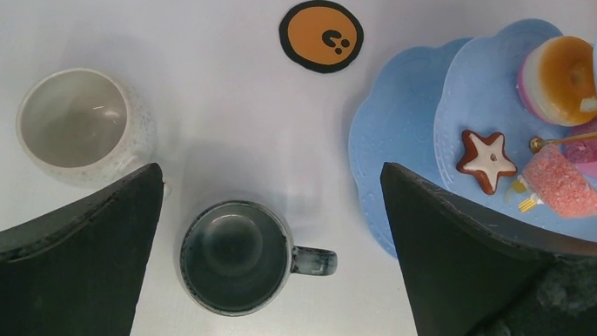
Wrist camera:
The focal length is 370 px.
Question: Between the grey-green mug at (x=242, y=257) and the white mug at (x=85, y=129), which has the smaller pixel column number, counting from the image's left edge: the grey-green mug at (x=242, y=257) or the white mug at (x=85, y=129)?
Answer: the white mug

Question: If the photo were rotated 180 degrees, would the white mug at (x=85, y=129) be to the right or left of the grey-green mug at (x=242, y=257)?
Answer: right

